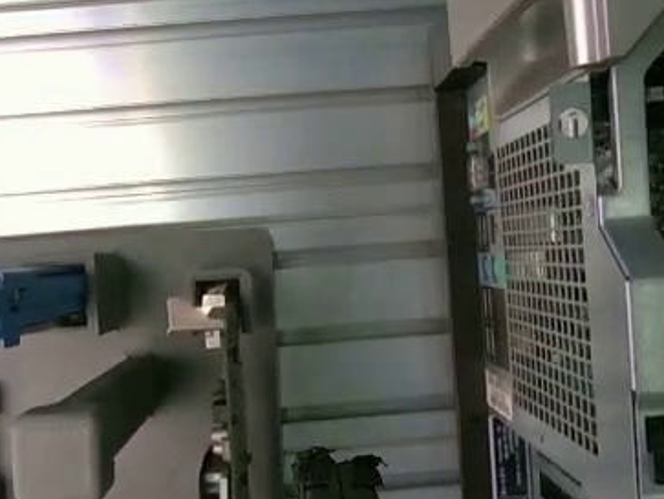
Judging by eye, the slatted metal table at (x=81, y=6) is 35.7 centimetres from the camera.
The photo places the gpu at (x=229, y=424) at a depth of 27.8 centimetres.
Comparing how far pixel (x=322, y=326) and pixel (x=57, y=454) are from the camera, the farther is pixel (x=322, y=326).
Seen from the camera, the grey holder tray at (x=152, y=315) lies at a depth of 35.5 centimetres.
Straight-line distance, the gpu at (x=229, y=424) to the slatted metal table at (x=81, y=6): 22.3 centimetres.
The Euclidean distance from pixel (x=441, y=375) to the grey holder tray at (x=152, y=315) measures 14.8 centimetres.
The camera is separated from pixel (x=68, y=196) by 35.9 centimetres.
Pixel (x=163, y=68) appears at a camera distance of 35.9 centimetres.
